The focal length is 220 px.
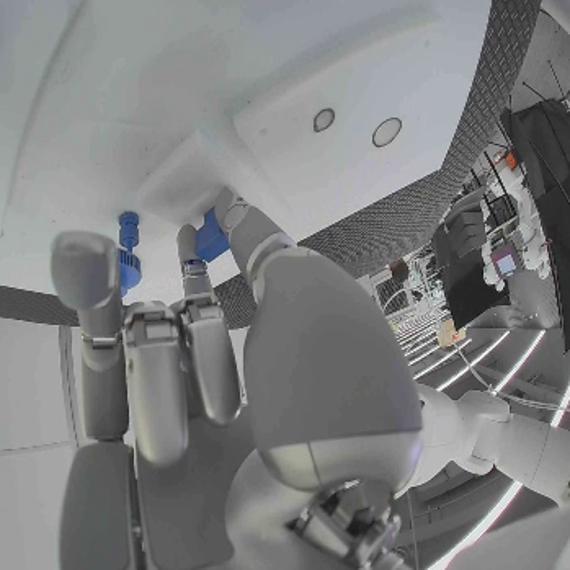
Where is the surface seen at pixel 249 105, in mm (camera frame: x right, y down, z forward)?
(-15, -69, 91)

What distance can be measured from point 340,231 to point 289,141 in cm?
17.3

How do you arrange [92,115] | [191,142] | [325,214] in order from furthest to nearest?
[325,214] > [191,142] > [92,115]

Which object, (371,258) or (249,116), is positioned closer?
(249,116)

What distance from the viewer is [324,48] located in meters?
0.08

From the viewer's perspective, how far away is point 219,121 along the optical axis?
93 mm

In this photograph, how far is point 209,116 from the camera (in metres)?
0.09

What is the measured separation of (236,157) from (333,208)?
11.1 centimetres

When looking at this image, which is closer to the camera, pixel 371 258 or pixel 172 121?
pixel 172 121

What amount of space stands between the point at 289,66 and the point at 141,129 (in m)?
0.07

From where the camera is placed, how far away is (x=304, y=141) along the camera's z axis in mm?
114

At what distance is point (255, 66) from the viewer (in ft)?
0.25

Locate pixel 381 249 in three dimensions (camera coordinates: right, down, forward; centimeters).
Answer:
(18.3, -5.3, 39.9)

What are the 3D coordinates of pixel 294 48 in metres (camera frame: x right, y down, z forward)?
(0.007, -0.080, 0.073)

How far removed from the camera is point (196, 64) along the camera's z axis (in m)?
0.07

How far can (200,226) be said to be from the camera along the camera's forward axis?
0.15 meters

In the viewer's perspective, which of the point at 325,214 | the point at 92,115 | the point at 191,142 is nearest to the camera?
the point at 92,115

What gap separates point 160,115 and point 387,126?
0.431 feet

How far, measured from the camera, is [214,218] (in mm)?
136

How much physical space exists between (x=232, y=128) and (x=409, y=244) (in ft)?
1.49

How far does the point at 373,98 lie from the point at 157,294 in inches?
10.51

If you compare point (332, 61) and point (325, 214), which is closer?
point (332, 61)

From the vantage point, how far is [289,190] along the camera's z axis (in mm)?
152
